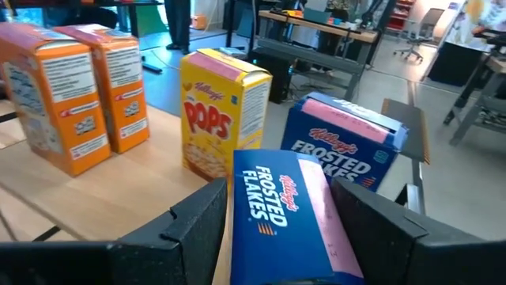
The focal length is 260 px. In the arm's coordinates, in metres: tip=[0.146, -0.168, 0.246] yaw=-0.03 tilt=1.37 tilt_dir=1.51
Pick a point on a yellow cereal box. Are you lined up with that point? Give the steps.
Yellow cereal box: at (225, 84)
Spot straight below the gripper: (282, 186)
Error right in the picture: about -0.037 m
Error up in the picture: about 0.117 m
Picture right, in the arm's axes = (cos(yaw), sin(yaw)) = (cos(-0.03), sin(-0.03)) = (1.000, -0.030)
Picture up, in the arm's axes = (-sin(yaw), cos(yaw)) = (0.030, 1.000)
Move = error right * picture right + error up * picture up = -0.037 * (1.000, -0.030) + 0.117 * (0.030, 1.000) = (-0.033, 0.118) m
New position = tip + move = (0.146, -0.168) + (-0.033, 0.118) = (0.113, -0.050) m
Distance to move = sqrt((-0.033)^2 + 0.118^2) = 0.123 m
Lined up (within 0.02 m)? 0.123 >= 0.02, so no
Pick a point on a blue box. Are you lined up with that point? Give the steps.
Blue box: at (336, 131)
Spot straight below the gripper: (282, 186)
Error right in the picture: about 0.040 m
Error up in the picture: about 0.059 m
Picture right, in the arm's axes = (cos(yaw), sin(yaw)) = (cos(-0.03), sin(-0.03)) = (1.000, -0.030)
Picture up, in the arm's axes = (-sin(yaw), cos(yaw)) = (0.030, 1.000)
Move = error right * picture right + error up * picture up = 0.040 * (1.000, -0.030) + 0.059 * (0.030, 1.000) = (0.042, 0.058) m
New position = tip + move = (0.146, -0.168) + (0.042, 0.058) = (0.188, -0.110) m
Distance to move = sqrt(0.042^2 + 0.058^2) = 0.072 m
Lined up (within 0.02 m)? 0.072 >= 0.02, so no
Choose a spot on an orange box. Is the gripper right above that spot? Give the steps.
Orange box: at (113, 44)
Spot straight below the gripper: (282, 186)
Error right in the picture: about -0.145 m
Error up in the picture: about 0.163 m
Picture right, in the arm's axes = (cos(yaw), sin(yaw)) = (cos(-0.03), sin(-0.03)) = (1.000, -0.030)
Picture up, in the arm's axes = (-sin(yaw), cos(yaw)) = (0.030, 1.000)
Move = error right * picture right + error up * picture up = -0.145 * (1.000, -0.030) + 0.163 * (0.030, 1.000) = (-0.140, 0.167) m
New position = tip + move = (0.146, -0.168) + (-0.140, 0.167) = (0.006, -0.001) m
Distance to move = sqrt((-0.140)^2 + 0.167^2) = 0.218 m
Lined up (within 0.02 m)? 0.218 >= 0.02, so no
